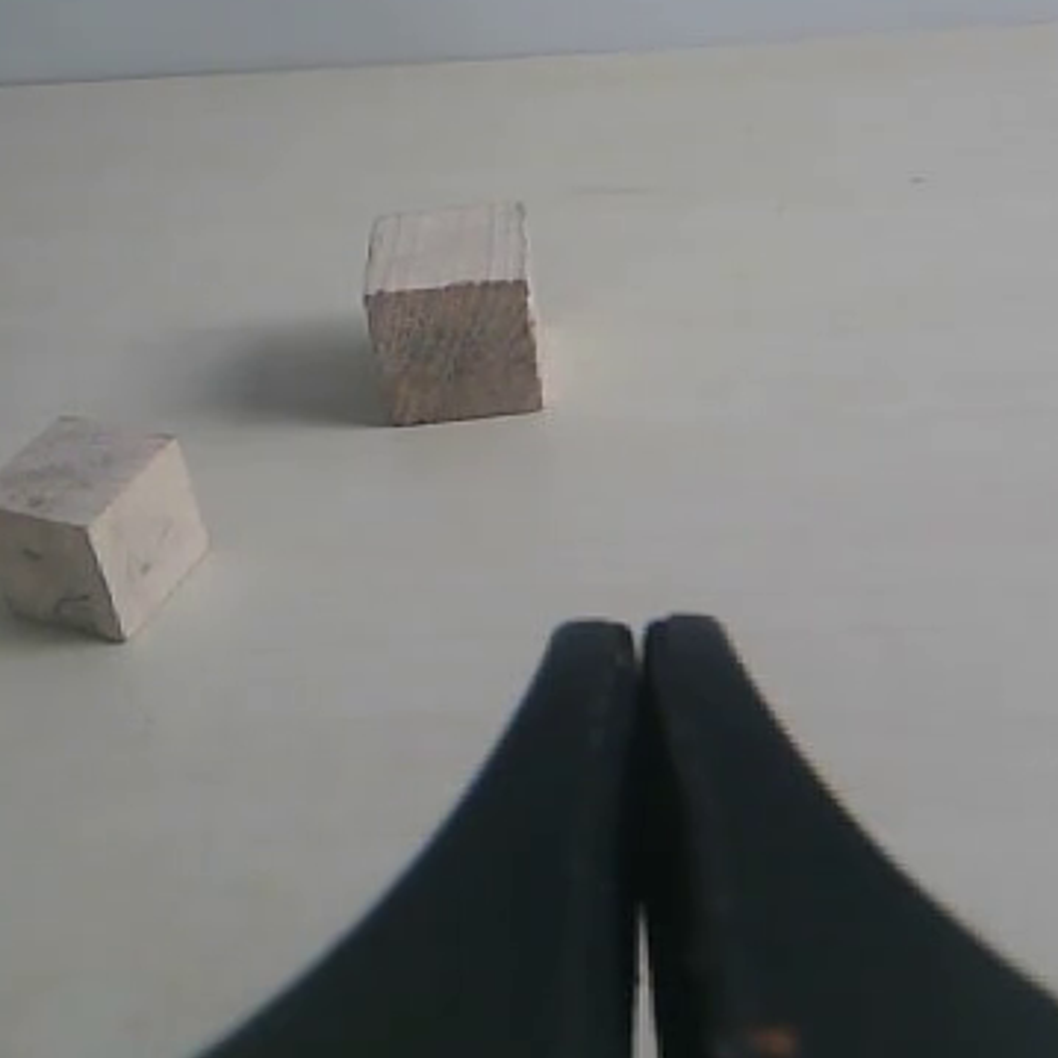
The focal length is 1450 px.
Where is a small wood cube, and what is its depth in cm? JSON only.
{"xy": [89, 529], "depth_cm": 36.3}
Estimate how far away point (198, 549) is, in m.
0.409
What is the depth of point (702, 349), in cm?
47.6
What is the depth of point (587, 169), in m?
0.592
